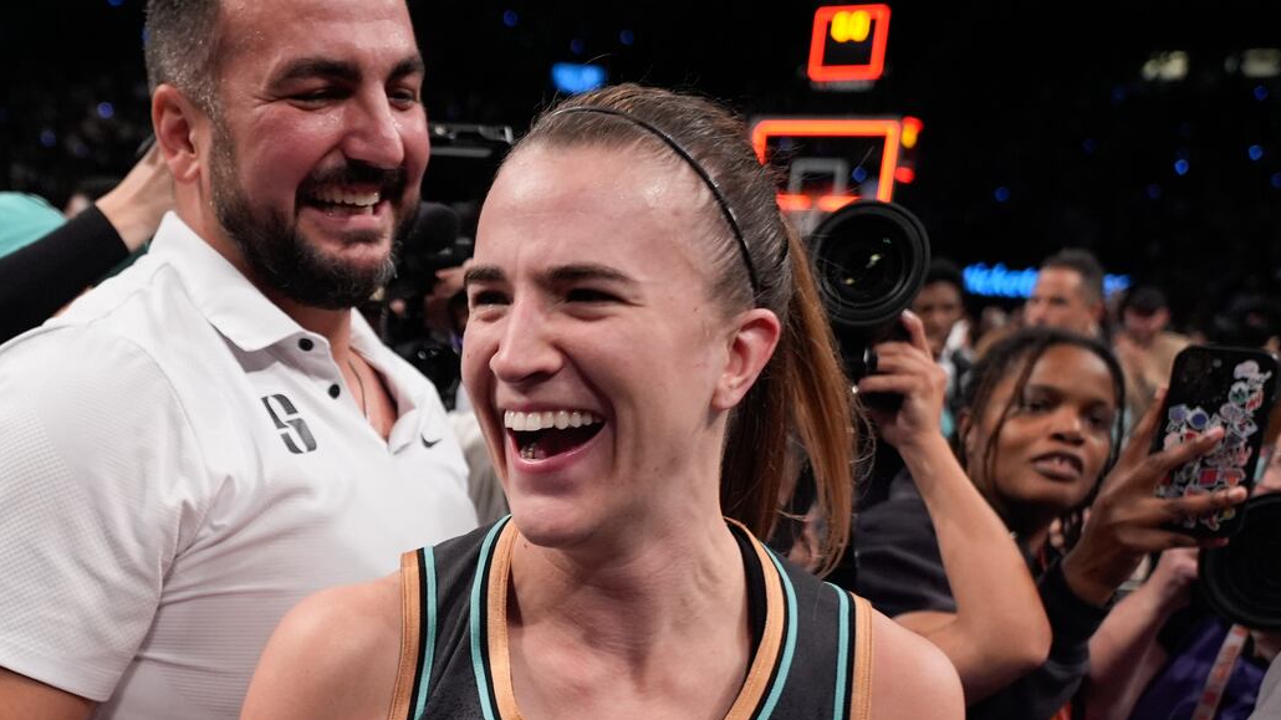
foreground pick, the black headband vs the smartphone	the black headband
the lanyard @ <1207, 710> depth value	2.3 metres
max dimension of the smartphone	0.2 metres
